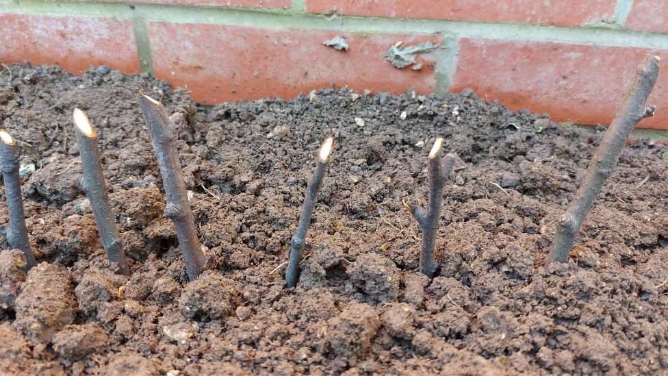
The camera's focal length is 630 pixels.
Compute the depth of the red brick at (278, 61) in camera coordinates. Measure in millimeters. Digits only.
474
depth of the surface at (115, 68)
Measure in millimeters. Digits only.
493
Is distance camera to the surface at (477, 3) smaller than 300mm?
nope
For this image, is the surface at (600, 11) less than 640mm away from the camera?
yep
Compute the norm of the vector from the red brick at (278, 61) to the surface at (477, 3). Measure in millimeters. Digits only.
150
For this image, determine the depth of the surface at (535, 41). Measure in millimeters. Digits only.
446
